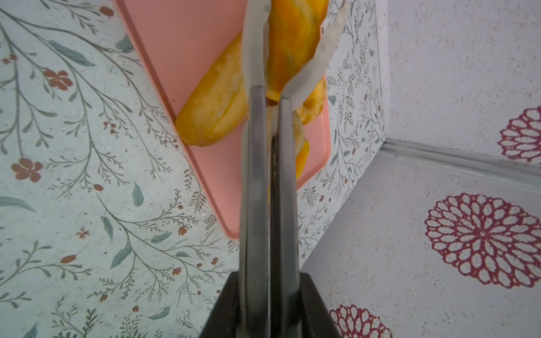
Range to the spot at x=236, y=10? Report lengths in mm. approx. 247 mm
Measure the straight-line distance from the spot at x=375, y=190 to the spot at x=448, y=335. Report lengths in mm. approx. 339 mm
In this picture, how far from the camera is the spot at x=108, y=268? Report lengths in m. approx. 0.232 m
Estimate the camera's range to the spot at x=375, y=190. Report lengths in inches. approx. 25.4 in
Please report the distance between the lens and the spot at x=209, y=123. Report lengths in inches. approx. 8.6 in
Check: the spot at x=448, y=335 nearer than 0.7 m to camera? yes
